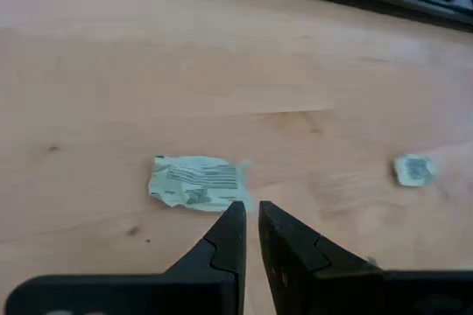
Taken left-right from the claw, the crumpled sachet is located 24 mm left.
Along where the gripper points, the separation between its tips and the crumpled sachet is 38 mm.
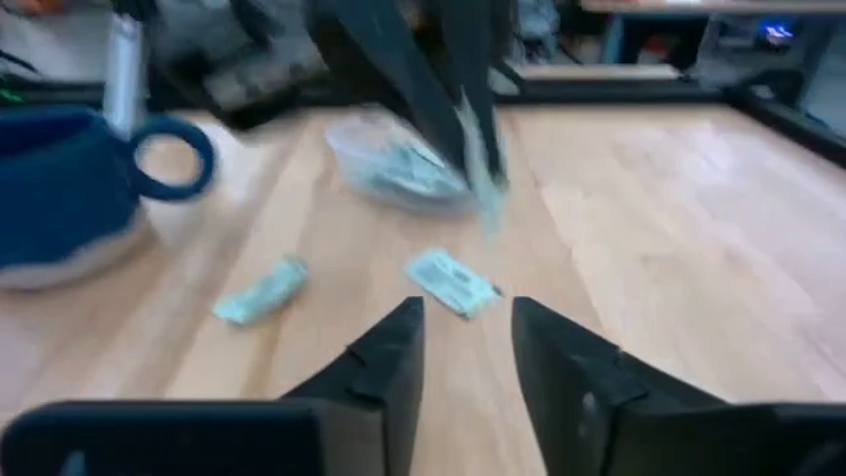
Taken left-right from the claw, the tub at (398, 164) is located 33 mm left.
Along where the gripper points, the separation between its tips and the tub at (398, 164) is 255 mm.
